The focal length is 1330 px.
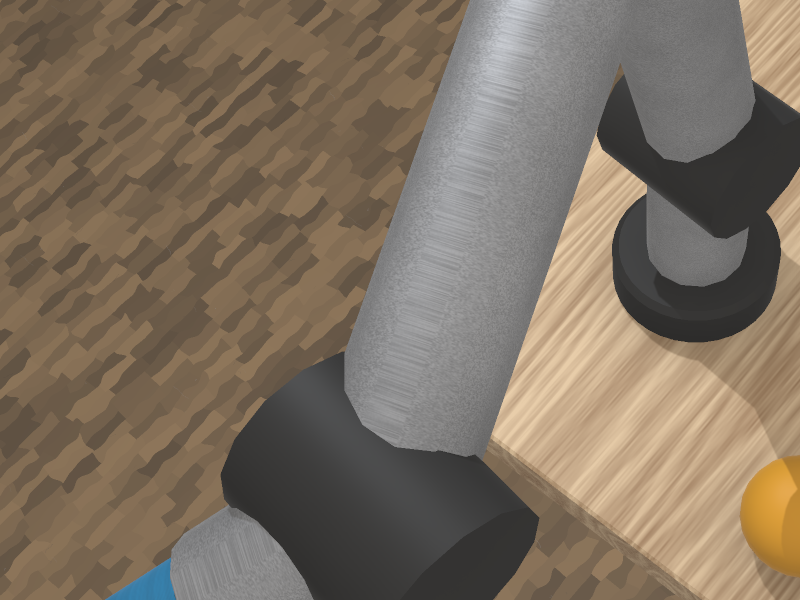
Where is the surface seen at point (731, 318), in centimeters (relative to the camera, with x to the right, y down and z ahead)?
(19.2, 1.1, 77.2)

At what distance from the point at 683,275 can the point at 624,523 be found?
0.478ft

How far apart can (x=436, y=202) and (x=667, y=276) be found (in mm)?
369

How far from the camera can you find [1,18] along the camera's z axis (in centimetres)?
218.9

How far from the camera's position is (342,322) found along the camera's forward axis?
1.802 m

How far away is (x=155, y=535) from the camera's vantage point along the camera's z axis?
169.0cm

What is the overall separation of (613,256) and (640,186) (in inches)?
3.15

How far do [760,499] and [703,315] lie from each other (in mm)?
123

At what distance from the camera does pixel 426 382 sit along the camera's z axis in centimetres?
43.2

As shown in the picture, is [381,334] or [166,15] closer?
[381,334]

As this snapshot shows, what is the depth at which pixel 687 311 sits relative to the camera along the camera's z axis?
769 mm

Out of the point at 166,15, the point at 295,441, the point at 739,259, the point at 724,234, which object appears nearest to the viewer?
the point at 295,441

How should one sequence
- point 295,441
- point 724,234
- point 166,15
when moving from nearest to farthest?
point 295,441, point 724,234, point 166,15

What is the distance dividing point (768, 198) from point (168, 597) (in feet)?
1.298

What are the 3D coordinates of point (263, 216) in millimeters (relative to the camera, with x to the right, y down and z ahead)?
(-195, -119, 1910)

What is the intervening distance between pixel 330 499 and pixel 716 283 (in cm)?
41.2

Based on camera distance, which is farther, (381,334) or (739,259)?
(739,259)

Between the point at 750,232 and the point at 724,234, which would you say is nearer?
the point at 724,234

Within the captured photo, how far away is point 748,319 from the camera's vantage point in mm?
784

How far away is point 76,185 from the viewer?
1.991 metres

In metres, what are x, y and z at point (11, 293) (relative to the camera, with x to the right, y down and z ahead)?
(-0.556, -0.009, 1.911)

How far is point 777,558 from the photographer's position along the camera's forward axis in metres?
0.687

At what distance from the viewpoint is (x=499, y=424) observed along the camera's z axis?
0.790 m
